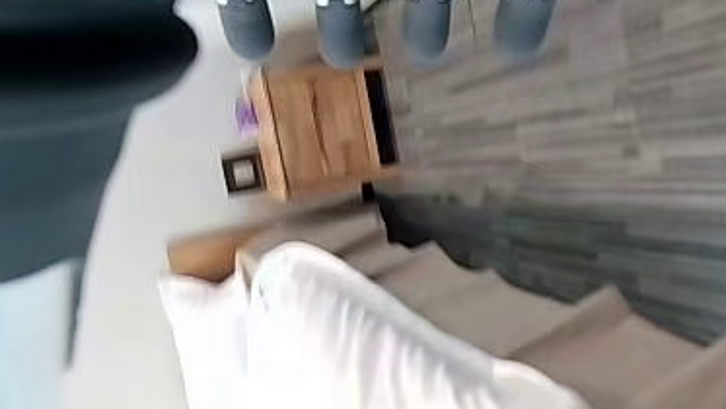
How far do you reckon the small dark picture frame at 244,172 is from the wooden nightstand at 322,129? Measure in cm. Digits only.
38.6
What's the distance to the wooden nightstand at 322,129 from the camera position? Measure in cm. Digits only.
189.7
